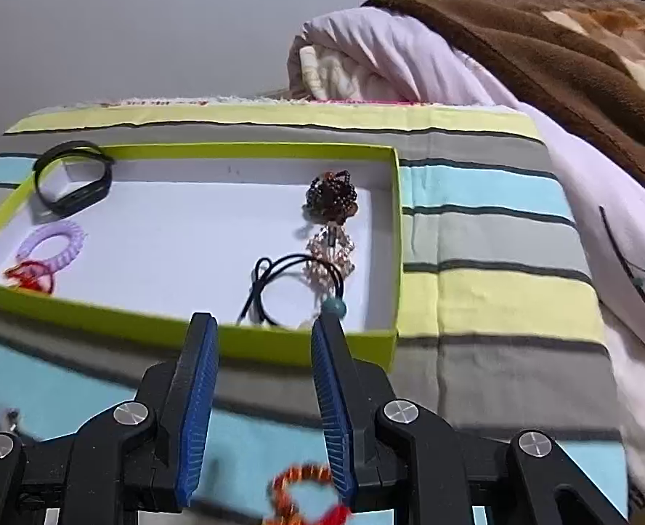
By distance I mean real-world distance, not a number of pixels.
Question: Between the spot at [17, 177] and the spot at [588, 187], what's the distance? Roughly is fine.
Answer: Around 54 centimetres.

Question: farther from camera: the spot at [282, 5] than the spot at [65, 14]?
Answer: Yes.

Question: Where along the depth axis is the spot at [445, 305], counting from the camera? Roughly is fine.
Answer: Around 23 centimetres.

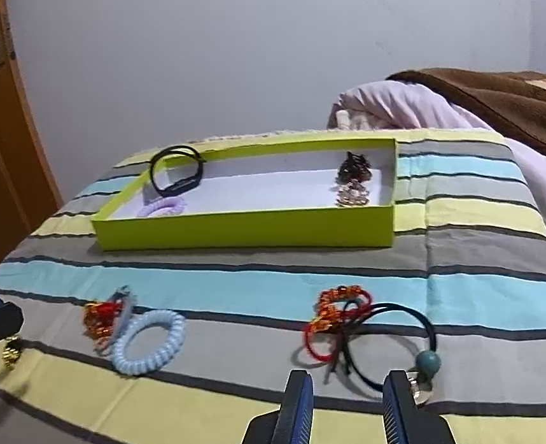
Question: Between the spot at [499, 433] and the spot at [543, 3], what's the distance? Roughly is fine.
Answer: Around 205 centimetres.

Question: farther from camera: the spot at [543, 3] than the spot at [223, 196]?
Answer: Yes.

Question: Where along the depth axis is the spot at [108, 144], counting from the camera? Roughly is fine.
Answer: Around 138 centimetres.

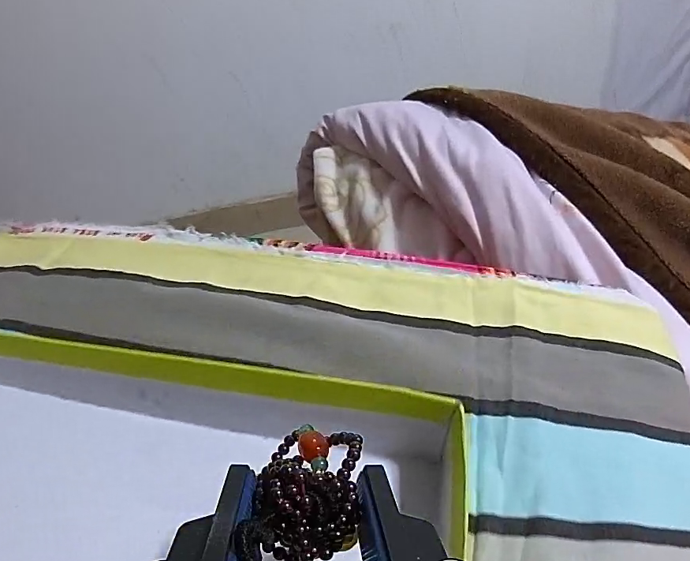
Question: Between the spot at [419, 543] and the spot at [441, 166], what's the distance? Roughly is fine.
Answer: Around 40 centimetres.

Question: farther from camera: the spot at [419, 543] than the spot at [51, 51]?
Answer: No.

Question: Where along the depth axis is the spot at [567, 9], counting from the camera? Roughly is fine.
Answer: Around 122 centimetres.

